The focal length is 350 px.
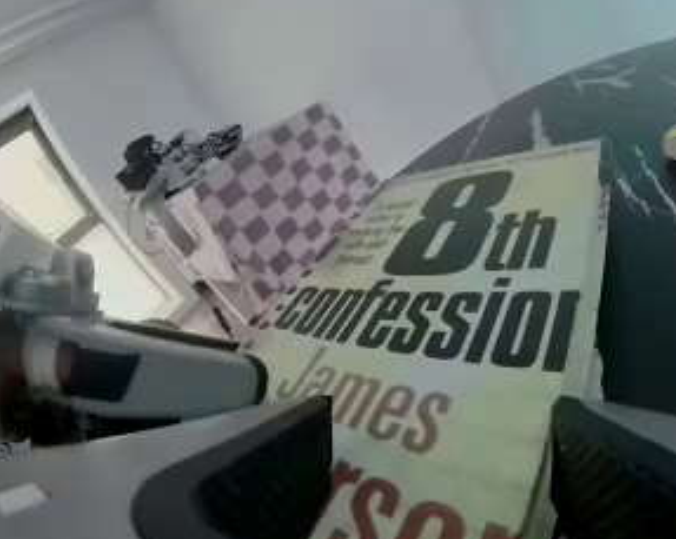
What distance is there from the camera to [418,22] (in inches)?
51.78

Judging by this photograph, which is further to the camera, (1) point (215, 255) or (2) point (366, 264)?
(1) point (215, 255)

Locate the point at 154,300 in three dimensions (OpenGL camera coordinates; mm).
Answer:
(-1371, -242, -2676)

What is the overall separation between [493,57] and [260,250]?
1.219 meters

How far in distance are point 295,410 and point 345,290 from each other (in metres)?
0.090

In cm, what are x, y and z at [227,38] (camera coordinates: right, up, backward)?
(-76.2, 138.5, -198.9)

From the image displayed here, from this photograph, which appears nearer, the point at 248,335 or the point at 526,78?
the point at 248,335

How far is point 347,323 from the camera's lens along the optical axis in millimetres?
172

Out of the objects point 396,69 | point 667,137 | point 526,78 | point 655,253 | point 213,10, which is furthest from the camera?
point 213,10

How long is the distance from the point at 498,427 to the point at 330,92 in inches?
80.23

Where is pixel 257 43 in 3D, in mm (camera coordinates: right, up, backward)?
(-534, 1287, -1887)

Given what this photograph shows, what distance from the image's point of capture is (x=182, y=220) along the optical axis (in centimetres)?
126.8

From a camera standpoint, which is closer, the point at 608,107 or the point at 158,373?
the point at 158,373

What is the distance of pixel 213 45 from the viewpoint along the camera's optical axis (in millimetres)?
2086

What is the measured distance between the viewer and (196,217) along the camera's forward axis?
3.776 ft

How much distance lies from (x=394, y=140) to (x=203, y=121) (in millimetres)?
1546

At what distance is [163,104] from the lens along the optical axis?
2.381 meters

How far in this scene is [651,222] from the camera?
0.429 feet

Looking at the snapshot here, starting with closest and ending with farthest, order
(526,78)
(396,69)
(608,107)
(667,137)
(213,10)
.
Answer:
(667,137) < (608,107) < (526,78) < (396,69) < (213,10)

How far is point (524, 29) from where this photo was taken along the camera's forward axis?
1.078 meters

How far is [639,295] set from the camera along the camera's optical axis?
11.3 centimetres

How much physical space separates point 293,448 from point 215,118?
287.9 cm

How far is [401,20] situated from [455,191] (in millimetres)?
1575
